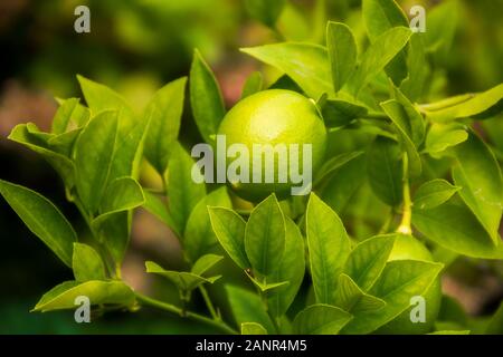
Q1. Tell me the distance between the green unripe lemon at x=273, y=132 and the green leaf at x=325, y=248. [m]
A1. Approximately 0.06m.

Q2. What distance is the point at x=255, y=227 from the camera at in m?
A2. Approximately 0.57m.

Q3. Find the distance between the green leaf at x=325, y=248 and the camera. [m]
A3. Approximately 0.57m.

